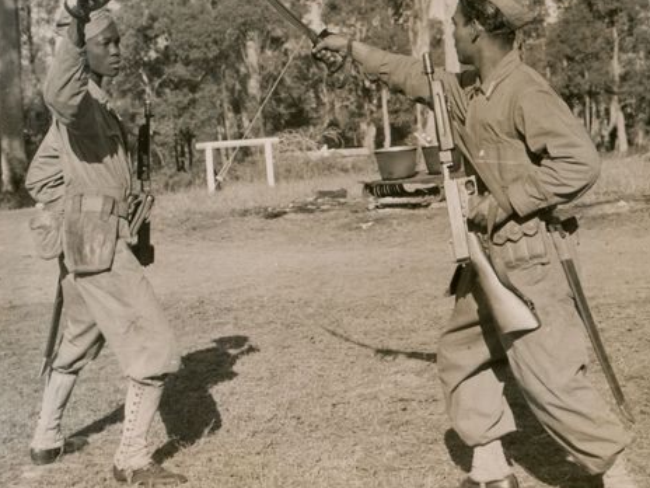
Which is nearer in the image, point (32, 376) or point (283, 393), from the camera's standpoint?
point (283, 393)

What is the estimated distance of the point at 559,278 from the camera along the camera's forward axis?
416 centimetres

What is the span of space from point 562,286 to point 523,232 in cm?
30

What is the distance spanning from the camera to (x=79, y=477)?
17.4ft

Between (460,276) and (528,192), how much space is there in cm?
68

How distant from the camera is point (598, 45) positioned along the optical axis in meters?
56.4

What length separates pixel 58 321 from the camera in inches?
225

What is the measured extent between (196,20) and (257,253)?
123 feet

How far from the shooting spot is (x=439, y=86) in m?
4.40

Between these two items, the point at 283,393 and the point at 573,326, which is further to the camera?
the point at 283,393

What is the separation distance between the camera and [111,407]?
6.71m

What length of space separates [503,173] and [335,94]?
53520 millimetres

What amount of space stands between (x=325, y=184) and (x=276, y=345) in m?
15.9

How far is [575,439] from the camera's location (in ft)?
13.1

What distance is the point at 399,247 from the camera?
13.9 metres

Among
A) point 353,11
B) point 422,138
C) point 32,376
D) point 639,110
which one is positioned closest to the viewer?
point 32,376

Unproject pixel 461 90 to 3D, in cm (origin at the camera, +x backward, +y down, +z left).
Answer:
(-455, -73, -65)

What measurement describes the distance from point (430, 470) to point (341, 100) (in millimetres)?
54435

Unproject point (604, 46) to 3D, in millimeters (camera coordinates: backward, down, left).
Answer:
(-56836, -11776, -16724)

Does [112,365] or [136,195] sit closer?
[136,195]

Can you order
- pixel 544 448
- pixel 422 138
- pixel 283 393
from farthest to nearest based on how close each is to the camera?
1. pixel 422 138
2. pixel 283 393
3. pixel 544 448

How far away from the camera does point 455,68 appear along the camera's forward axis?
18549 millimetres

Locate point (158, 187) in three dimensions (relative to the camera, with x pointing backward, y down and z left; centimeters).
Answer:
(-3373, -200, 584)
